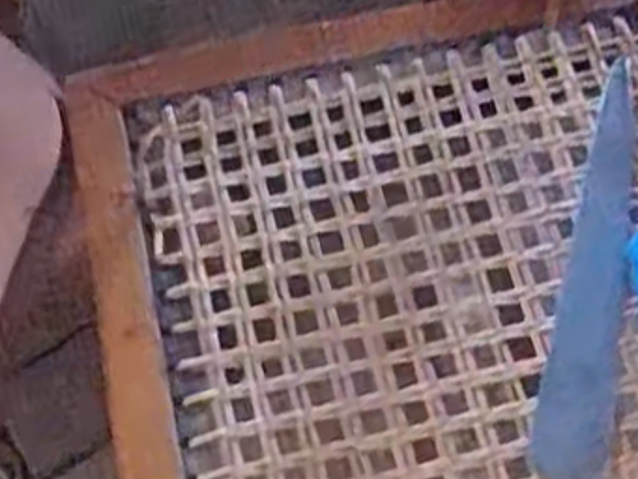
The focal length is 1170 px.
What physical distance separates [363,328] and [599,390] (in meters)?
0.091

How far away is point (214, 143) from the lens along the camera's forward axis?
48.4 cm

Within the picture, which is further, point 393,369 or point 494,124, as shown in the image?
point 494,124

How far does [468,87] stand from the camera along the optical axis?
48.7 cm

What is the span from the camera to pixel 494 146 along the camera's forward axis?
1.560 feet

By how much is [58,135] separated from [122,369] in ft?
0.332

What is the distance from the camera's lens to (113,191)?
0.474m

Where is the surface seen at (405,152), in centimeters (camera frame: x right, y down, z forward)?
(3.5, -3.5, 47.6)

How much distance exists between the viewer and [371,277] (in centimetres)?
45.4

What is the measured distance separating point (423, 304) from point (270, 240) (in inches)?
2.60

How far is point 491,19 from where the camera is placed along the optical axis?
50.0 centimetres

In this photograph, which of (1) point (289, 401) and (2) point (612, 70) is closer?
(1) point (289, 401)

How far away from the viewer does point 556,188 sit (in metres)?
0.465

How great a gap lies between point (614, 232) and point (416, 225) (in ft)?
0.256

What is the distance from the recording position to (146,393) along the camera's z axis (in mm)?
435

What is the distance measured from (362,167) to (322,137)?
0.84 inches

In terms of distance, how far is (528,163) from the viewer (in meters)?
0.470

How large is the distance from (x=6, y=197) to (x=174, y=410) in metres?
0.107

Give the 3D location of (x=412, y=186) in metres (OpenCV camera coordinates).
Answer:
(0.038, -0.021, 0.470)

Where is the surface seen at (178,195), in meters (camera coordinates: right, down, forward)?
(-0.056, -0.018, 0.474)
